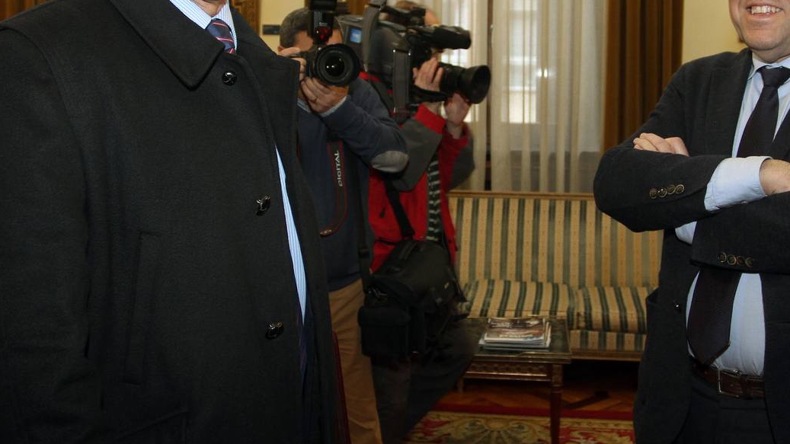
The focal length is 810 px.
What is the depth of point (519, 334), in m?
3.234
